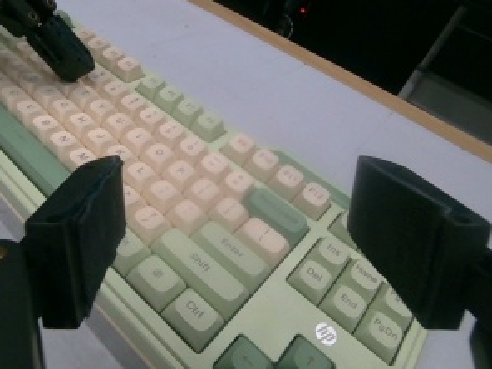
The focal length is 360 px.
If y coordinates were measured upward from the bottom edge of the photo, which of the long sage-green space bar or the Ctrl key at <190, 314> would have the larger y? the long sage-green space bar
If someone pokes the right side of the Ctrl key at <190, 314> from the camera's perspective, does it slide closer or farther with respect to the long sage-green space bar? closer
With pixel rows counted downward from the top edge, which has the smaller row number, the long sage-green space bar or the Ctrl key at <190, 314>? the long sage-green space bar
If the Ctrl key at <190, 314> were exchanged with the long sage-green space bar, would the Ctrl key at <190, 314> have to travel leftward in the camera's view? yes
